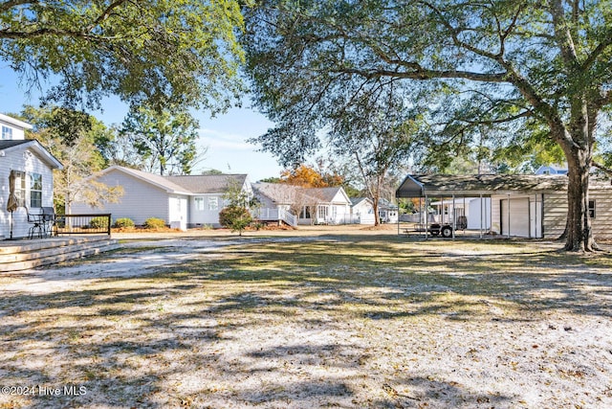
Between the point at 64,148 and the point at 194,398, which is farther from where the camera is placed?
the point at 64,148

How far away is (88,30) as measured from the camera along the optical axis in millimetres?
8336

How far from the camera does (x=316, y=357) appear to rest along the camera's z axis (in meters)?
3.64

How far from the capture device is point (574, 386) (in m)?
3.06

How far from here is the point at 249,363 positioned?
138 inches

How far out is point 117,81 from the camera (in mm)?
10734

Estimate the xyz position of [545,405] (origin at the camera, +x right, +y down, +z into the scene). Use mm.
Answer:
(1657, 1389, 2758)

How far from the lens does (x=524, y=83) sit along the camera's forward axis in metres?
11.9

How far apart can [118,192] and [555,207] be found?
26611 mm

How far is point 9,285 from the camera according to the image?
7211 mm

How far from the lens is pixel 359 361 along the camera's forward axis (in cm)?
356

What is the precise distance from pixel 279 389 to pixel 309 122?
35.6 ft

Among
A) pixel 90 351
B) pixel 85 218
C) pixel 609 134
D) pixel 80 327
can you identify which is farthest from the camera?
pixel 85 218

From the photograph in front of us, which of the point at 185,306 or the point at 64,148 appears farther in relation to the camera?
the point at 64,148

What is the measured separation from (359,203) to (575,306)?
48.9m

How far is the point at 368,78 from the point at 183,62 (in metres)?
5.82

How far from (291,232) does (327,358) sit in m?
25.5

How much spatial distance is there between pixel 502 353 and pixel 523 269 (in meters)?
6.51

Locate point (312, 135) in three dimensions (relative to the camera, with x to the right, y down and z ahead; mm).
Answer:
(208, -2306, 13352)

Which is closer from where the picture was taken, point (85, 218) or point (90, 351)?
point (90, 351)

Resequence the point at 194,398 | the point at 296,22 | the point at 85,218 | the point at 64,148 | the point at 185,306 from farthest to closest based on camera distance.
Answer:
the point at 85,218
the point at 64,148
the point at 296,22
the point at 185,306
the point at 194,398

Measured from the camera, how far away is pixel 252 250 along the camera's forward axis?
14.4 m

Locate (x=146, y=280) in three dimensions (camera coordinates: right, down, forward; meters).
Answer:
(-3.11, 1.48, 7.79)
